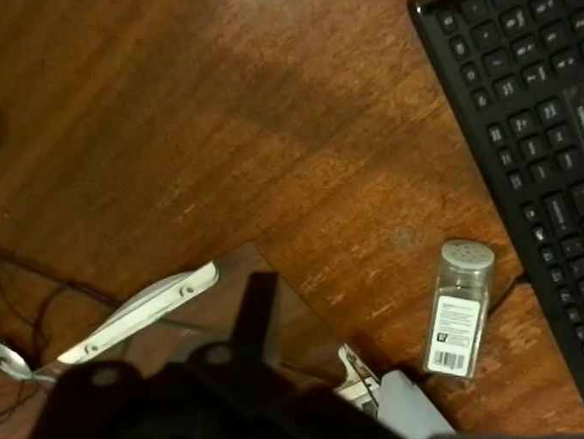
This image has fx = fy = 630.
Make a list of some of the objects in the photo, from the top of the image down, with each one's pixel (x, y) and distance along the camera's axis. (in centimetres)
small round metal lid: [467, 255]; 47.8 cm
clear glass shaker: [464, 278]; 46.9 cm

